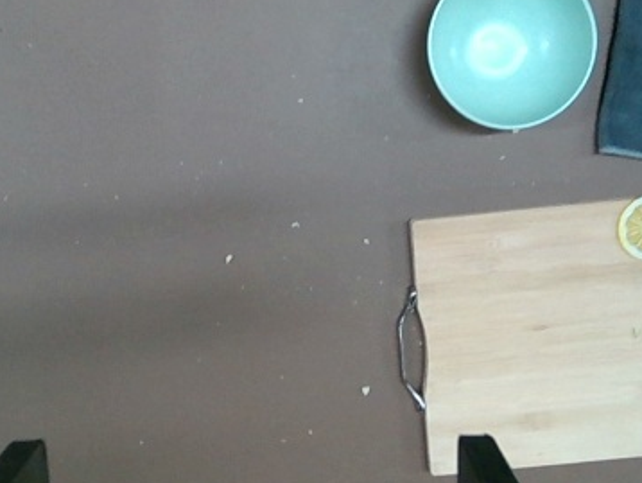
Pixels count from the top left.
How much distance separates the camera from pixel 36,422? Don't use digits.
sixty-four centimetres
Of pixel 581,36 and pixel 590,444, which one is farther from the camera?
pixel 590,444
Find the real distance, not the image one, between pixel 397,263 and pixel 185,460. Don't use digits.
twenty-seven centimetres
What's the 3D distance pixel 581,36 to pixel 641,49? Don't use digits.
eight centimetres
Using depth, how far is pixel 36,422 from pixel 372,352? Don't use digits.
thirty-one centimetres
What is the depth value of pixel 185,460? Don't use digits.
sixty-five centimetres
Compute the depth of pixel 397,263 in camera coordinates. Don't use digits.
sixty-two centimetres
